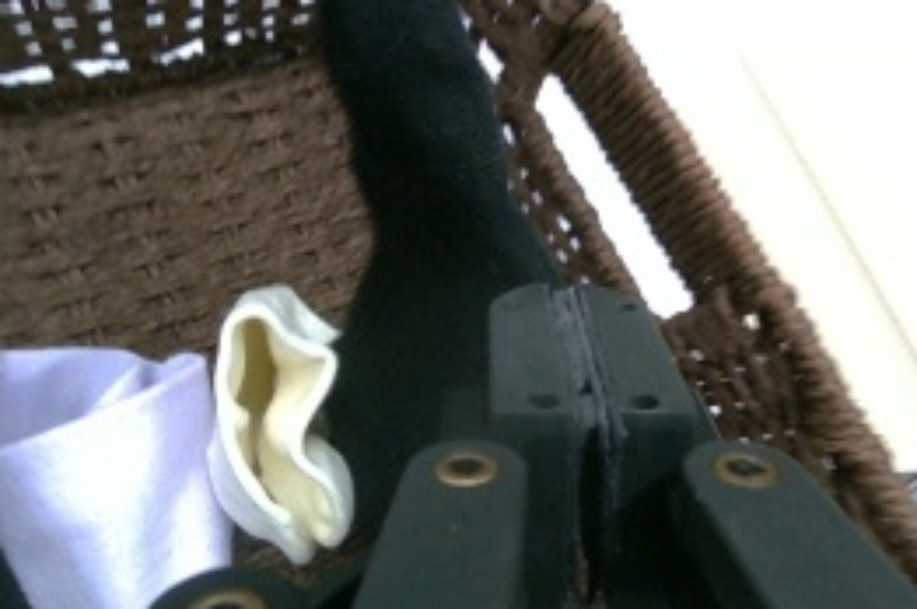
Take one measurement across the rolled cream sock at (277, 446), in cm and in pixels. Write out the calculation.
Physical span ≈ 7.0 cm
Endpoints: (263, 290), (288, 558)
Span in the image = √((288 - 263)² + (558 - 290)²) = 269 px
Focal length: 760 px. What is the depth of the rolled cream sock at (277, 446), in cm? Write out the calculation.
Distance from the camera = focal length × physical span / span in the image = 760 × 7.0 / 269 = 19.8 cm
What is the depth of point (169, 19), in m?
0.25
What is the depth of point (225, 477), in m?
0.20
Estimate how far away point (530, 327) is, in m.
0.10
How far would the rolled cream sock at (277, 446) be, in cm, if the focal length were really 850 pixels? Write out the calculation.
Distance from the camera = focal length × physical span / span in the image = 850 × 7.0 / 269 = 22.1 cm
